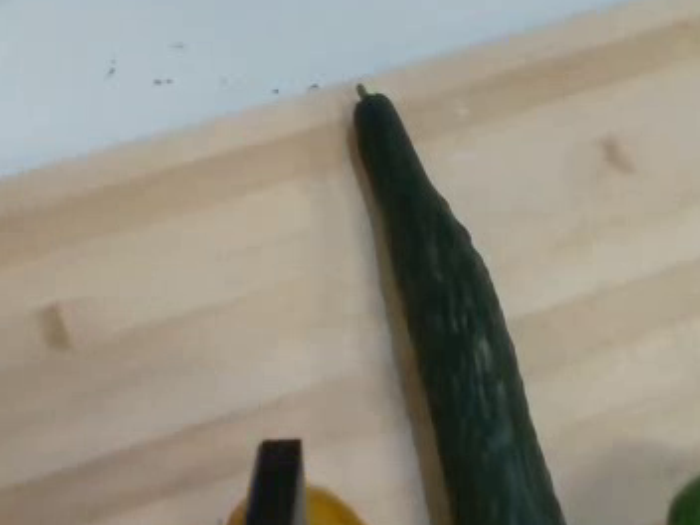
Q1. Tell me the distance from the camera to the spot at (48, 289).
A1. 19.2 in.

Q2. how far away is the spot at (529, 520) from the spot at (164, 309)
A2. 6.9 in.

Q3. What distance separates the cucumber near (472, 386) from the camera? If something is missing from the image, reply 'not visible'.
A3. 16.6 in.

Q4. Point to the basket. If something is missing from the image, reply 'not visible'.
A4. not visible

